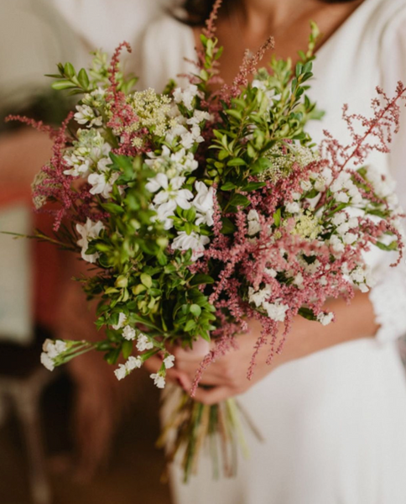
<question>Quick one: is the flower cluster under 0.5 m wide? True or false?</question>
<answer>true</answer>
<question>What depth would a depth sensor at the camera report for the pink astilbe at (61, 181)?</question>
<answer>0.696 m</answer>
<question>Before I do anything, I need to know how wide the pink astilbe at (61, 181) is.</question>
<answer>0.050 m</answer>
